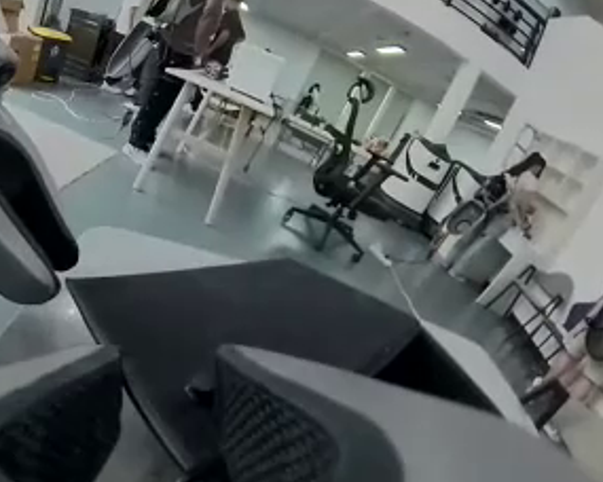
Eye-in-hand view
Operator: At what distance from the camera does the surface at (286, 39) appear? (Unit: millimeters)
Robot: 5809
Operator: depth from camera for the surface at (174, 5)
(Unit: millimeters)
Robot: 1471
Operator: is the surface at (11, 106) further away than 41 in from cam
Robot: Yes
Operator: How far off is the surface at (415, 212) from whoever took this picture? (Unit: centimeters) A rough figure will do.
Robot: 437
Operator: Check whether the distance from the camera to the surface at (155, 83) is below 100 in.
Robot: Yes
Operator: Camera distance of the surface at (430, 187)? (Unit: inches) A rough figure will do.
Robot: 166
